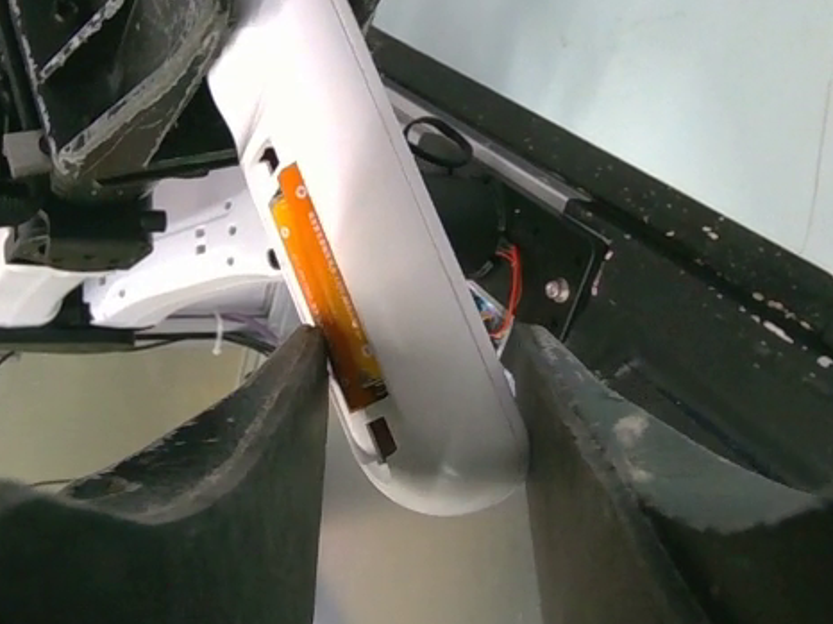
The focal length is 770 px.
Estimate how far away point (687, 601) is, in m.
0.053
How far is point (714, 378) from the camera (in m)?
0.369
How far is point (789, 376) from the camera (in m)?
0.338
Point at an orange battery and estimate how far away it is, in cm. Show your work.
Location: (310, 254)
Edge pixels: (277, 177), (371, 405)
Size in pixels = √((371 − 277)² + (405 − 177)²) = 247 px
Real size ≈ 4.6 cm
Distance from the camera = focal length × real size / size in pixels = 770 × 4.6 / 247 = 14.3 cm
